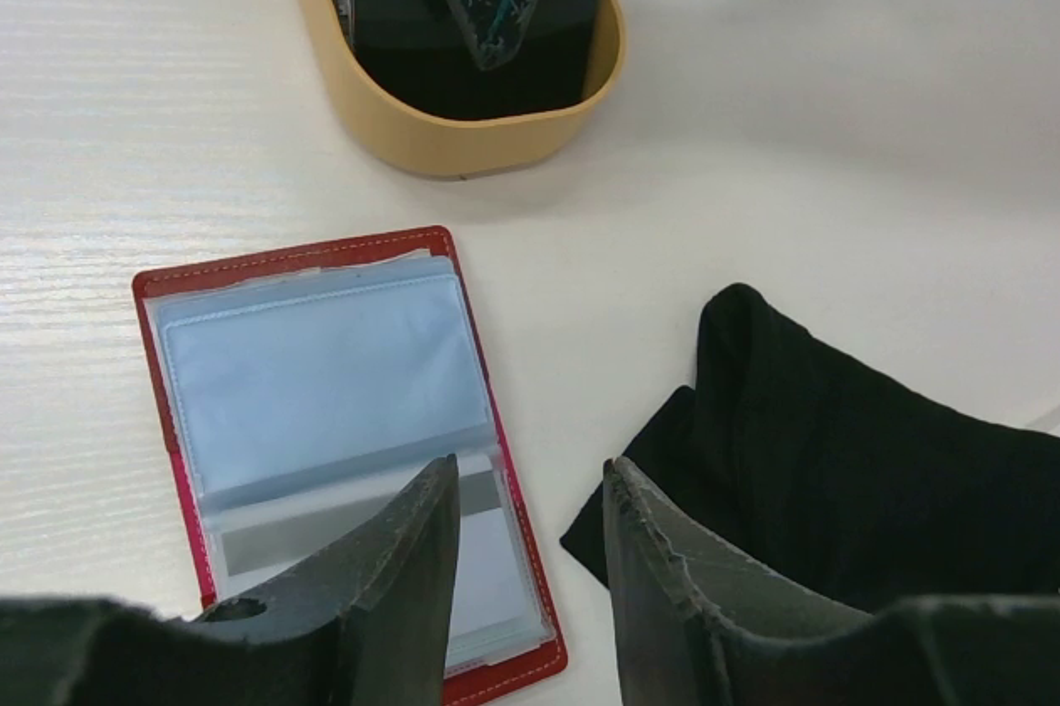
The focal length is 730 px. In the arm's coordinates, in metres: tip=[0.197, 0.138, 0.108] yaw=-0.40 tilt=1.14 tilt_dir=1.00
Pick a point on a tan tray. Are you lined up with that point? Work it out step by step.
Tan tray: at (434, 147)
Going straight down, the gripper lands at: (429, 502)
Error right in the image ≈ -0.007 m
Error up in the image ≈ 0.114 m
Image right, in the arm's axes = (cos(yaw), sin(yaw)) = (cos(-0.40), sin(-0.40)) = (0.921, -0.389)
Image up, in the arm's axes = (-sin(yaw), cos(yaw)) = (0.389, 0.921)
Move = error right * image right + error up * image up = -0.007 * (0.921, -0.389) + 0.114 * (0.389, 0.921) = (0.038, 0.108) m
New position = tip + move = (0.197, 0.138) + (0.038, 0.108) = (0.235, 0.246) m
Length of the move = sqrt(0.038^2 + 0.108^2) = 0.114 m
Lined up (within 0.02 m)? 0.114 >= 0.02, so no
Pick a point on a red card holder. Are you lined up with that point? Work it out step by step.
Red card holder: at (479, 684)
Going straight down, the gripper lands at: (429, 502)
Error right in the image ≈ 0.017 m
Error up in the image ≈ -0.057 m
Image right, in the arm's axes = (cos(yaw), sin(yaw)) = (cos(-0.40), sin(-0.40)) = (0.921, -0.389)
Image up, in the arm's axes = (-sin(yaw), cos(yaw)) = (0.389, 0.921)
Move = error right * image right + error up * image up = 0.017 * (0.921, -0.389) + (-0.057) * (0.389, 0.921) = (-0.007, -0.059) m
New position = tip + move = (0.197, 0.138) + (-0.007, -0.059) = (0.190, 0.079) m
Length of the move = sqrt((-0.007)^2 + (-0.059)^2) = 0.059 m
Lined up (within 0.02 m)? 0.059 >= 0.02, so no
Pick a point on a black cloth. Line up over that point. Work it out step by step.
Black cloth: at (894, 500)
Going straight down, the gripper lands at: (429, 502)
Error right in the image ≈ 0.164 m
Error up in the image ≈ 0.002 m
Image right, in the arm's axes = (cos(yaw), sin(yaw)) = (cos(-0.40), sin(-0.40)) = (0.921, -0.389)
Image up, in the arm's axes = (-sin(yaw), cos(yaw)) = (0.389, 0.921)
Move = error right * image right + error up * image up = 0.164 * (0.921, -0.389) + 0.002 * (0.389, 0.921) = (0.152, -0.062) m
New position = tip + move = (0.197, 0.138) + (0.152, -0.062) = (0.349, 0.076) m
Length of the move = sqrt(0.152^2 + (-0.062)^2) = 0.164 m
Lined up before the move (within 0.02 m)? 0.164 >= 0.02, so no
